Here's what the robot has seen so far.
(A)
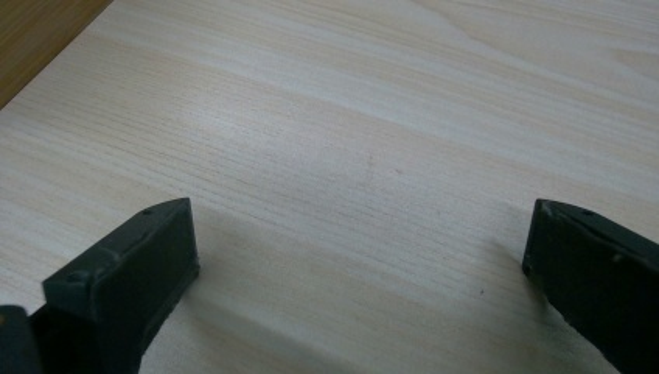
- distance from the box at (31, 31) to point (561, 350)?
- 20.4 centimetres
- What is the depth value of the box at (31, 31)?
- 12.8 centimetres
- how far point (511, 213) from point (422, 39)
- 8.0 centimetres
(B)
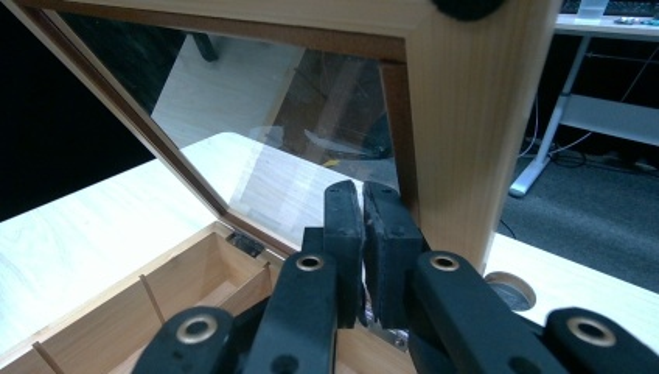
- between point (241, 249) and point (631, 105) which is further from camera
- point (631, 105)
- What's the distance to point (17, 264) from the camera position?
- 37.7 centimetres
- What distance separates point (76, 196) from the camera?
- 48.1 centimetres
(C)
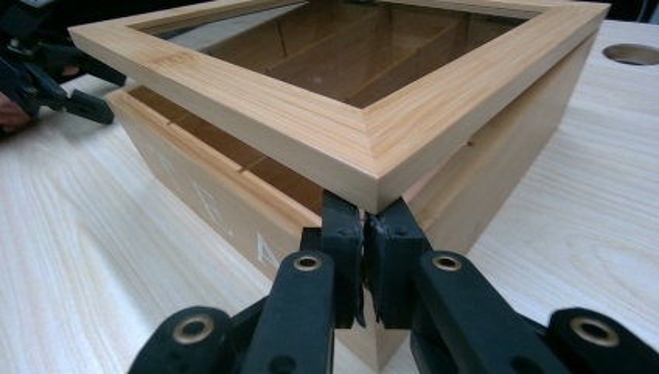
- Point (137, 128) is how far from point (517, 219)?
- 24.2 centimetres
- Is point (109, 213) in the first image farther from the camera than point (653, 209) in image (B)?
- no
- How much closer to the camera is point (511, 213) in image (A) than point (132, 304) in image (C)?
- 8.7 centimetres
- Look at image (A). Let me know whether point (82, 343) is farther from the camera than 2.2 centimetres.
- yes
